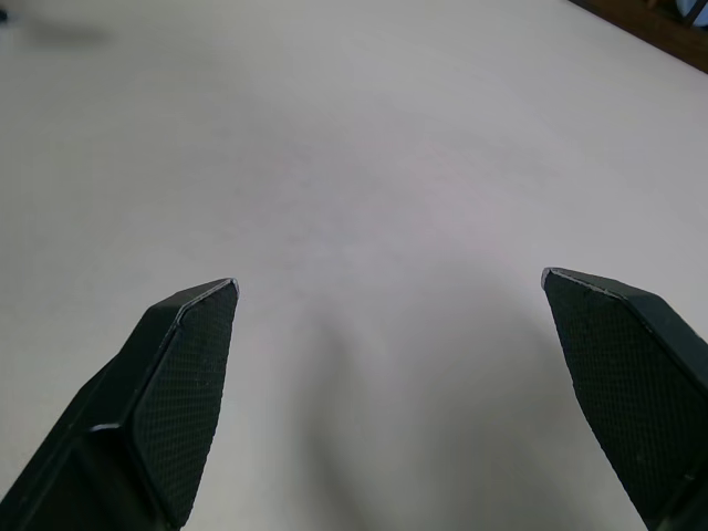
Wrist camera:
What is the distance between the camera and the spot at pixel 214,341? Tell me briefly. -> The depth is 0.086m.
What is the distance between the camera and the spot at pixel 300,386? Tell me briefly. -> The depth is 0.143m.
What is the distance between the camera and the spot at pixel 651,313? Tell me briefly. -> The depth is 0.069m.
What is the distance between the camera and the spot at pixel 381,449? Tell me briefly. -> The depth is 0.133m.
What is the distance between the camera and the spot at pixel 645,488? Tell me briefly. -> The depth is 0.066m.
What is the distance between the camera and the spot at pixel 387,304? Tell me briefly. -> The depth is 0.167m.
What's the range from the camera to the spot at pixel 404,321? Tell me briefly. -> Somewhere near 0.163m.
